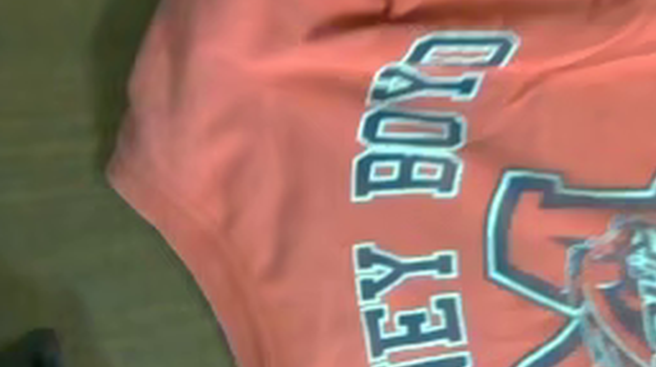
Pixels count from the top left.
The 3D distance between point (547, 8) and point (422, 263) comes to 12.2 cm.
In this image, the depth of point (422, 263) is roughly 35.1 cm.
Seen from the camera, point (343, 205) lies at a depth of 34.5 cm.
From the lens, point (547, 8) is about 35.0 cm away.
